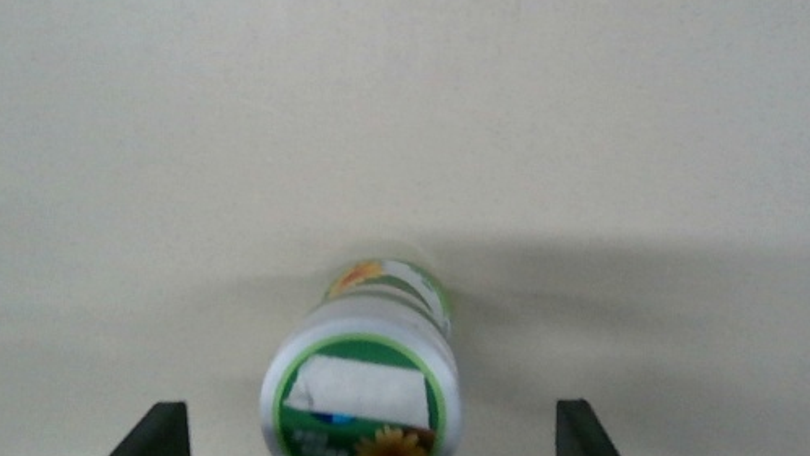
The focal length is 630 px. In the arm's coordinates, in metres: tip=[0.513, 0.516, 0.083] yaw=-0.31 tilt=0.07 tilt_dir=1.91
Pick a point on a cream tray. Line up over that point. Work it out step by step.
Cream tray: at (666, 125)
Spot straight below the gripper: (378, 393)
Gap right in the image ≈ 0.101 m
Gap up in the image ≈ 0.070 m
Image right, in the arm's axes = (cos(yaw), sin(yaw)) = (cos(-0.31), sin(-0.31)) = (0.952, -0.305)
Image up, in the arm's axes = (-sin(yaw), cos(yaw)) = (0.305, 0.952)
Move = gap right × image right + gap up × image up = 0.101 × (0.952, -0.305) + 0.070 × (0.305, 0.952) = (0.118, 0.036) m
New position = tip + move = (0.513, 0.516) + (0.118, 0.036) = (0.631, 0.552) m
Length of the move = √(0.118² + 0.036²) = 0.123 m
Lined up already (within 0.02 m)? 0.123 ≥ 0.02, so no
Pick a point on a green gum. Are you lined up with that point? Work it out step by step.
Green gum: at (361, 401)
Spot straight below the gripper: (378, 393)
Gap right in the image ≈ -0.005 m
Gap up in the image ≈ -0.002 m
Image right, in the arm's axes = (cos(yaw), sin(yaw)) = (cos(-0.31), sin(-0.31)) = (0.952, -0.305)
Image up, in the arm's axes = (-sin(yaw), cos(yaw)) = (0.305, 0.952)
Move = gap right × image right + gap up × image up = -0.005 × (0.952, -0.305) + (-0.002) × (0.305, 0.952) = (-0.005, 0.000) m
New position = tip + move = (0.513, 0.516) + (-0.005, 0.000) = (0.508, 0.516) m
Length of the move = √((-0.005)² + 0.000²) = 0.005 m
Lined up (within 0.02 m)? 0.005 < 0.02, so yes
